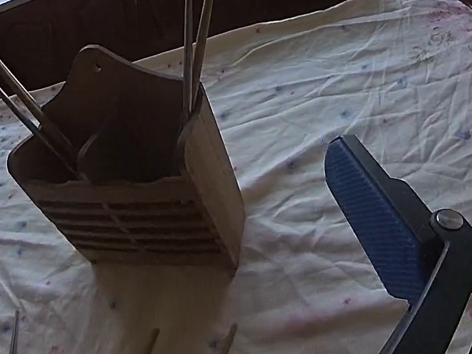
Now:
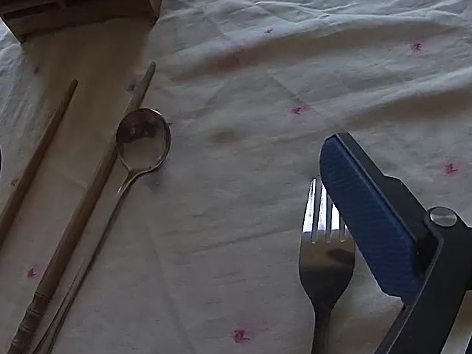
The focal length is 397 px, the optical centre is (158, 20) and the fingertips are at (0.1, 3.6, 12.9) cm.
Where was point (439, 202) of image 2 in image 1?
out of view
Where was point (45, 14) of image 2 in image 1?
[122, 254]
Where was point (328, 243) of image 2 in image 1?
out of view
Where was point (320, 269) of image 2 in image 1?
out of view
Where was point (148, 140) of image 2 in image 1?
out of view
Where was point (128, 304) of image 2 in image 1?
out of view
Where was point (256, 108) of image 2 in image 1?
out of view
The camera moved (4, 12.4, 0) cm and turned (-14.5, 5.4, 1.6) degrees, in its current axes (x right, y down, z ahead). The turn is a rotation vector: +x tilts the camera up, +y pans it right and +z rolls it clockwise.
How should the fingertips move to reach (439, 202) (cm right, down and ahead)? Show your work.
Same point in image 1: out of view, so can't triangulate
Depth ~ 12.9 cm
Right of the camera ~ 12.5 cm
Down from the camera ~ 8.1 cm
Offset = (right, down, depth) - fingertips = (12.5, 8.1, 12.9) - (0.1, 3.6, 12.9) = (12.4, 4.5, 0.0) cm
Between the fingers? no
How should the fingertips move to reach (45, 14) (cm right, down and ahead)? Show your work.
Same point in image 1: (122, 254)
Lens distortion: too large to triangulate
Depth ~ 32.8 cm
Right of the camera ~ -9.6 cm
Down from the camera ~ -0.5 cm
Offset = (right, down, depth) - fingertips = (-9.6, -0.5, 32.8) - (0.1, 3.6, 12.9) = (-9.7, -4.1, 19.9) cm
Between the fingers? no
